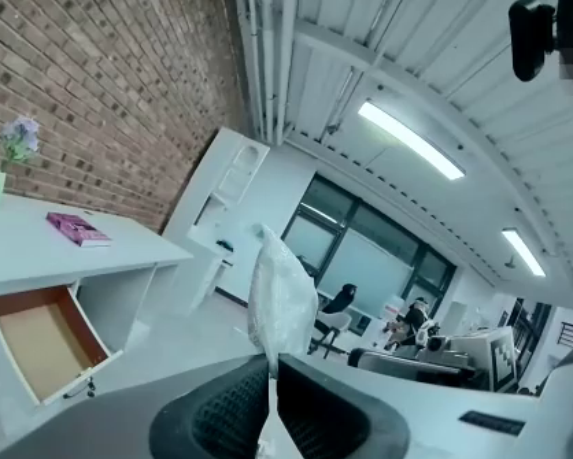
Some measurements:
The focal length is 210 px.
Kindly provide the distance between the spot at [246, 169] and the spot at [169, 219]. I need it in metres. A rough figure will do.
around 1.01 metres
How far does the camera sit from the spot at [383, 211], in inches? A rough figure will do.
around 153 inches
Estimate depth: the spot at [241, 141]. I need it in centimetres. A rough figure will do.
around 207 centimetres
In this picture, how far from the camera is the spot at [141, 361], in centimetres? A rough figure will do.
around 103 centimetres
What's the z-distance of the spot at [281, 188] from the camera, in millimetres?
around 3451 millimetres
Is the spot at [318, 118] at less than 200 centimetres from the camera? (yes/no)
no
